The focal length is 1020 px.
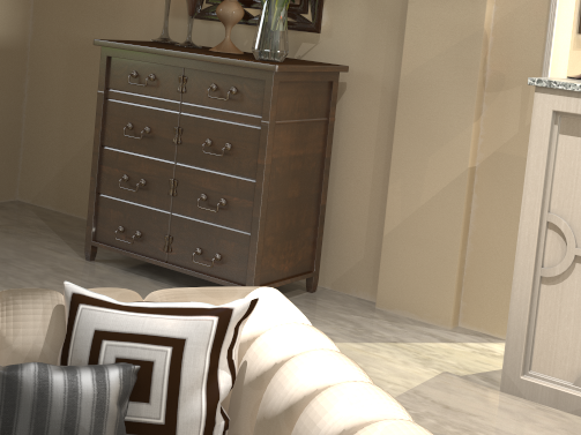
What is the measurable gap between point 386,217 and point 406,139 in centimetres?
28

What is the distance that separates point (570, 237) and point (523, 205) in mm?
145

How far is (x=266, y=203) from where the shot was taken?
332 cm

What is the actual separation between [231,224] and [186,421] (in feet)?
6.68

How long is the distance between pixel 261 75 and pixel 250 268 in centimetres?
62

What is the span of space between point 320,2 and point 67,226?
1.48m

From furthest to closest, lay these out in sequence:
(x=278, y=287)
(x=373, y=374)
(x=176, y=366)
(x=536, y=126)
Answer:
(x=278, y=287) → (x=373, y=374) → (x=536, y=126) → (x=176, y=366)

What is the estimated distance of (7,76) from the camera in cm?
447

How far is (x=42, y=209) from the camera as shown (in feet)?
14.9

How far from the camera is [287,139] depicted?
11.0ft

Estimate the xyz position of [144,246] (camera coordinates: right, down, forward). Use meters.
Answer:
(-0.51, 0.10, 3.63)

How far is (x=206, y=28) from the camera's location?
393 cm

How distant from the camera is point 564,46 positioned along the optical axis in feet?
10.6

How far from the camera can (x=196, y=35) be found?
3959 millimetres

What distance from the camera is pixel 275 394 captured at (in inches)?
53.5

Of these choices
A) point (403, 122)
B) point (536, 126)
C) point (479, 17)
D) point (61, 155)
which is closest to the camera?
point (536, 126)

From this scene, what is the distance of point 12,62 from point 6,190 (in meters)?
0.58

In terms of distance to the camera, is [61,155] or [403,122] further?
[61,155]

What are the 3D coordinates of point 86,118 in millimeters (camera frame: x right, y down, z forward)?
(-873, -424, 4362)

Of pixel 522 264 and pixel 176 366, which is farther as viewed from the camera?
pixel 522 264

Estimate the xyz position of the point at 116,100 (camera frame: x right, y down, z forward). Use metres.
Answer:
(-0.62, -0.42, 3.64)

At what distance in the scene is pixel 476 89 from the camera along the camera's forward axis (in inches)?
128

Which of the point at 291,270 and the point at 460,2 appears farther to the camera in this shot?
the point at 291,270
